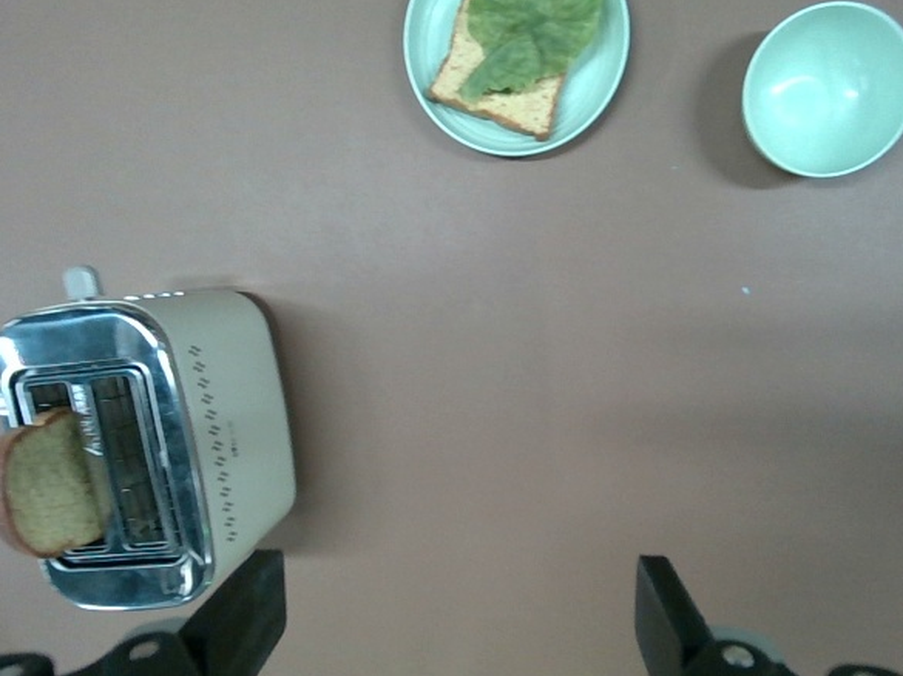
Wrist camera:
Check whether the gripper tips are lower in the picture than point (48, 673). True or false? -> false
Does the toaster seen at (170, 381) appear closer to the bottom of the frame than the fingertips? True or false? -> false
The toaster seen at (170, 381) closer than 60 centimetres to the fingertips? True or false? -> true
